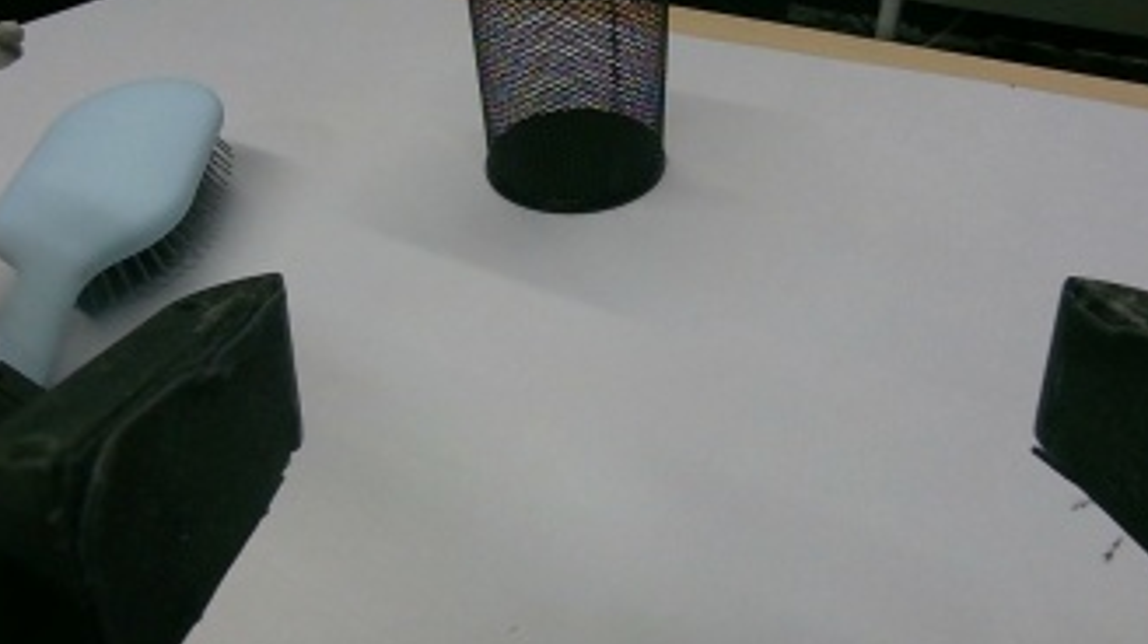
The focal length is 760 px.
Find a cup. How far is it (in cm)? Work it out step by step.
Location: (589, 22)
Edges: (477, 66), (663, 66)
Span in the image = 663 − 477 = 186 px
Actual span ≈ 7.3 cm
Distance = focal length × actual span / span in the image = 760 × 7.3 / 186 = 29.8 cm
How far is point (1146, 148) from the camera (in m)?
0.353
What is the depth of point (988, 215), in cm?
31.6
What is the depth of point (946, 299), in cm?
27.6
